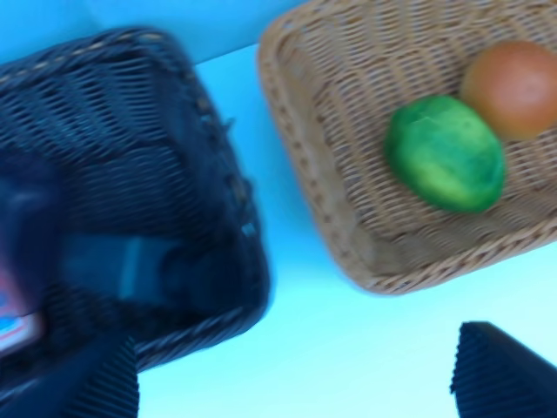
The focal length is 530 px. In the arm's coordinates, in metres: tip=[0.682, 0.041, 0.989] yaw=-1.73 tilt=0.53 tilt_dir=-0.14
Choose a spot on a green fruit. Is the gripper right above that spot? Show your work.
Green fruit: at (444, 151)
Going straight down, the gripper lands at: (292, 300)
Error right in the picture ≈ 0.093 m
Error up in the picture ≈ 0.090 m
Picture right, in the arm's axes = (cos(yaw), sin(yaw)) = (cos(-1.73), sin(-1.73)) = (-0.159, -0.987)
Picture up, in the arm's axes = (-sin(yaw), cos(yaw)) = (0.987, -0.159)
Move = error right · picture right + error up · picture up = 0.093 · (-0.159, -0.987) + 0.090 · (0.987, -0.159) = (0.074, -0.106) m
New position = tip + move = (0.682, 0.041) + (0.074, -0.106) = (0.756, -0.065) m
Distance to move = √(0.074² + (-0.106)²) = 0.129 m
Lined up (within 0.02 m)? 0.129 ≥ 0.02, so no
